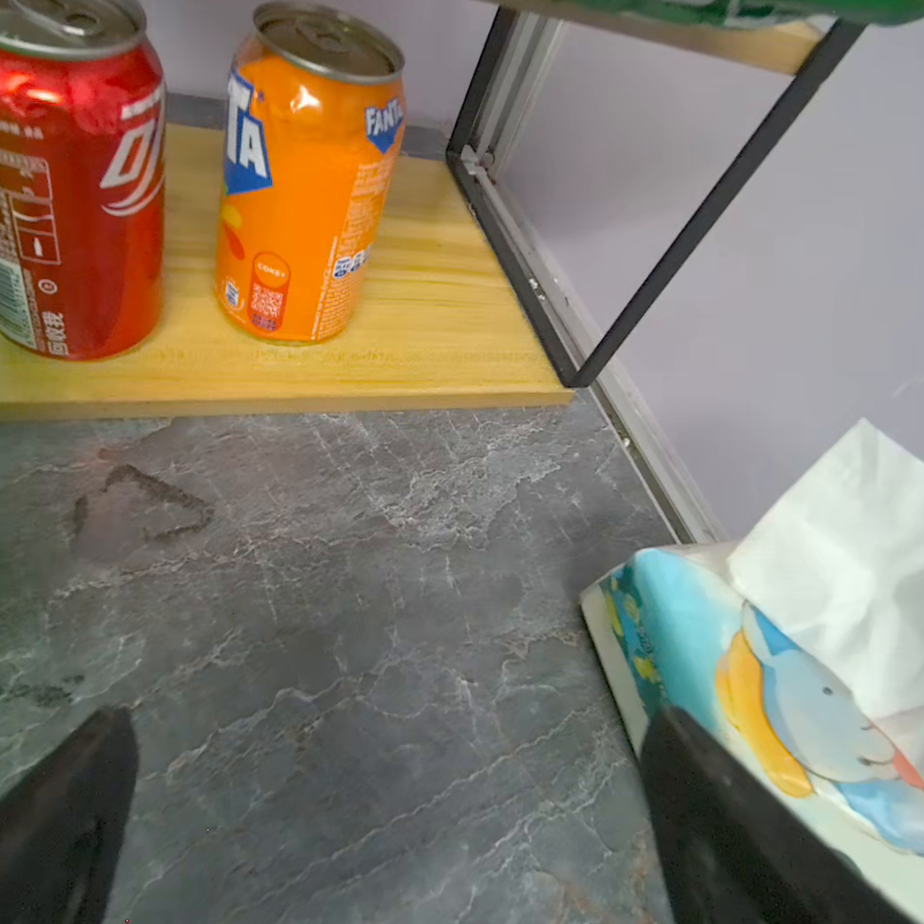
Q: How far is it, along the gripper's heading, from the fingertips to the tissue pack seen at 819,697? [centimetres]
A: about 5.7 centimetres
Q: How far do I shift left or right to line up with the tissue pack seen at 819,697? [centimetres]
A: 12.9 centimetres right
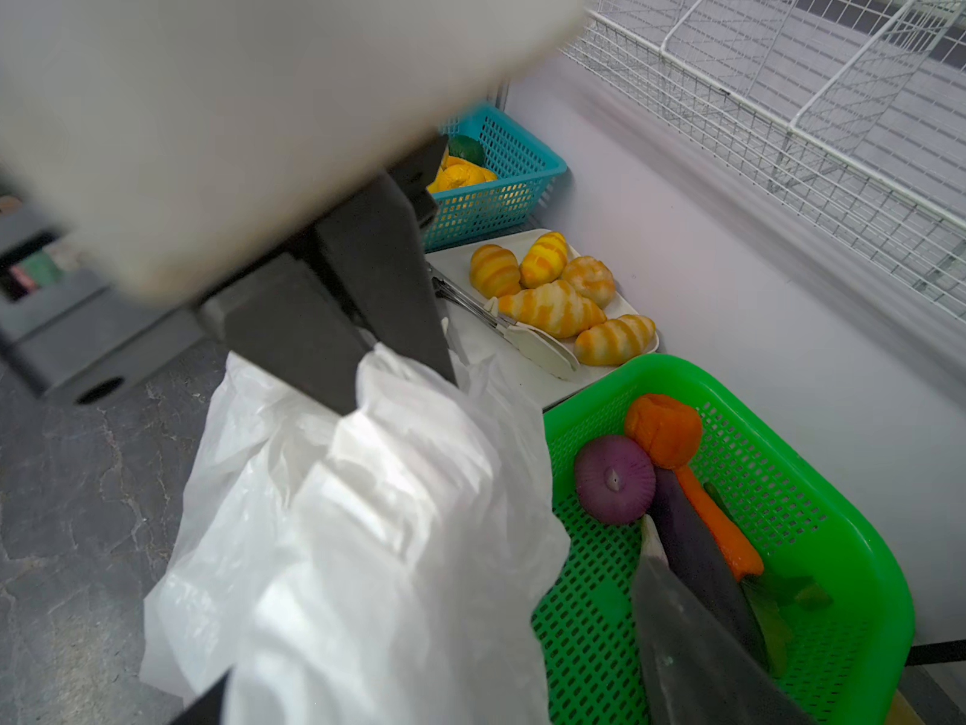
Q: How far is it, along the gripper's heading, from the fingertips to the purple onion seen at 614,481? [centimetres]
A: about 20.5 centimetres
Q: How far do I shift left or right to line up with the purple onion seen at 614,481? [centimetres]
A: 10.9 centimetres right
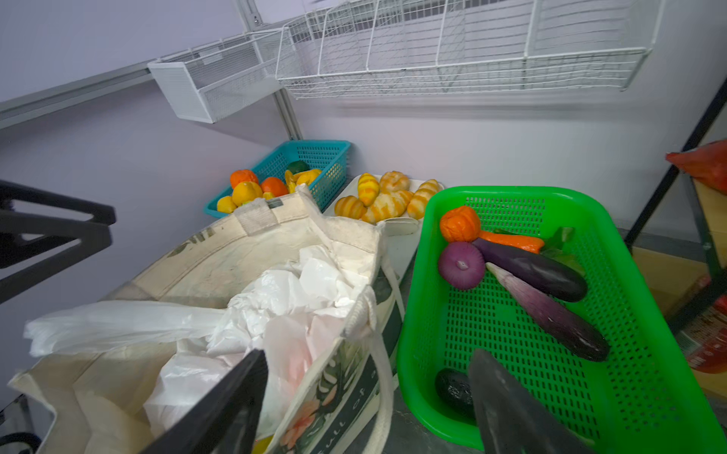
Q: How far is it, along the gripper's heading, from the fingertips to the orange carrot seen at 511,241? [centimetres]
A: about 32.1 centimetres
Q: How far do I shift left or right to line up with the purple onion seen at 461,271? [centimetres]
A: 15.5 centimetres right
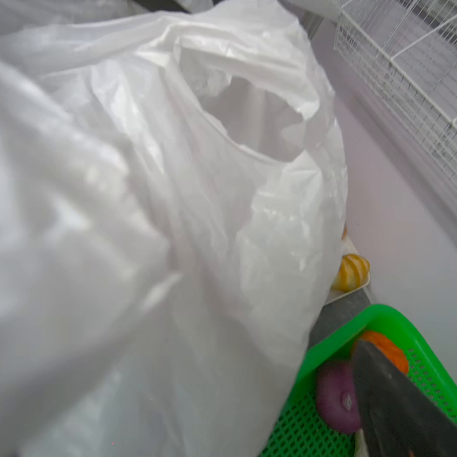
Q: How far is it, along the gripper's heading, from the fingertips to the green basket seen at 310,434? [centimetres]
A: about 12.8 centimetres
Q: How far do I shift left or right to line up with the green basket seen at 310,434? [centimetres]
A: 9.4 centimetres right
